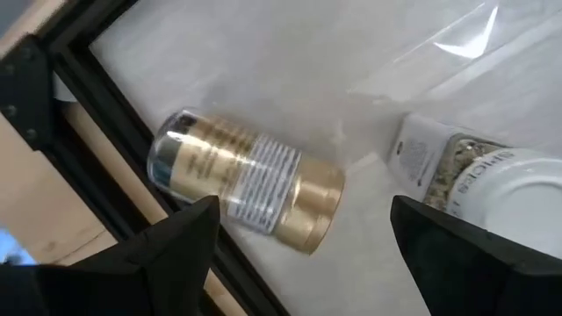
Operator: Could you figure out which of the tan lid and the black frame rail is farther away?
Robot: The black frame rail
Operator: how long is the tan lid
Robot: 5.4 centimeters
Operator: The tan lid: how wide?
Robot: 2.7 centimeters
